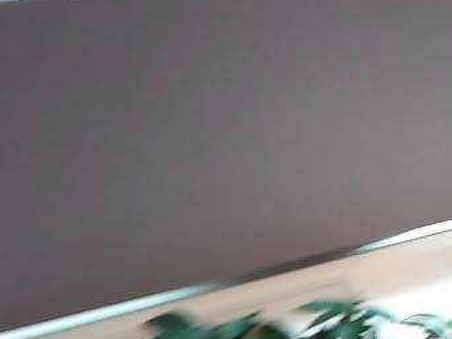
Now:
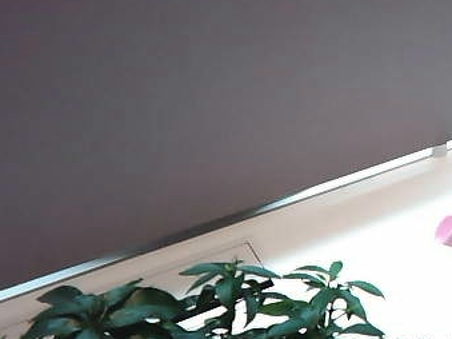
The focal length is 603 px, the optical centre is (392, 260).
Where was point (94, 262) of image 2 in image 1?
[188, 289]
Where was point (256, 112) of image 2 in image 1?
[367, 149]
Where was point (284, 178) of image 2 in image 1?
[386, 218]
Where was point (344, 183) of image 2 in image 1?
[446, 228]
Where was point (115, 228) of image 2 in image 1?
[216, 256]
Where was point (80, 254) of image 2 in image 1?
[180, 278]
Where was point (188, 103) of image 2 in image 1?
[301, 136]
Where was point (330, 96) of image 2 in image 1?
[442, 138]
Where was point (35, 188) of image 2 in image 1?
[146, 209]
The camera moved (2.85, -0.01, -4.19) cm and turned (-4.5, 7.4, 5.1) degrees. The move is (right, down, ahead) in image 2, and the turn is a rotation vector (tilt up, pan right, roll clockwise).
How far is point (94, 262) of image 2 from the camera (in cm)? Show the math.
Match in image 1: (188, 289)
Lens distortion: small
With the camera's turn undone = (188, 289) rotated by (4.5, -7.4, -5.1) degrees = (99, 264)
Shift in x = 99 - 94 = 5 px, too small to triangulate
Estimated depth ≈ 74.7 cm
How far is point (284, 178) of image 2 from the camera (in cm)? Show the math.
Match in image 1: (386, 218)
Lens distortion: small
With the camera's turn undone = (386, 218) rotated by (4.5, -7.4, -5.1) degrees = (301, 174)
Shift in x = 301 - 284 = 17 px
Pixels from centre = 301 - 392 = -91 px
Depth = (focal length * move right - pixels from centre * move ahead) / shift = (603 * 2.85 - (-91) * (-4.19)) / 17 = (1718.55 - 381.29) / 17 = 1337.26 / 17 = 78.7 cm
